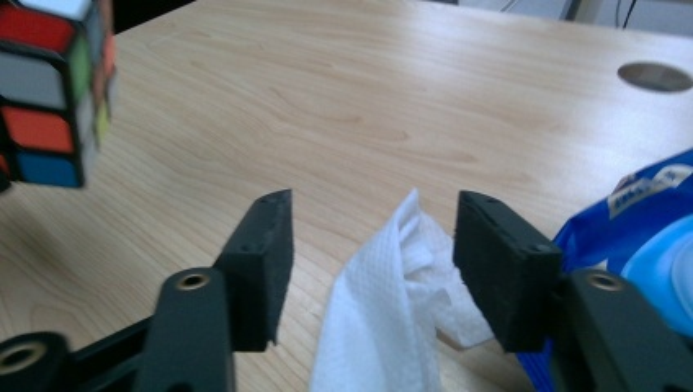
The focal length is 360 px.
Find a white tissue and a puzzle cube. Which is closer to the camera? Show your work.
White tissue: at (401, 294), depth ≈ 16.3 cm
Puzzle cube: at (56, 31), depth ≈ 10.7 cm
Depths: 10.7 < 16.3
Closer: puzzle cube
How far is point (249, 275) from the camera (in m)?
0.070
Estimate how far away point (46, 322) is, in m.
0.182
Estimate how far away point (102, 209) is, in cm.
23.5
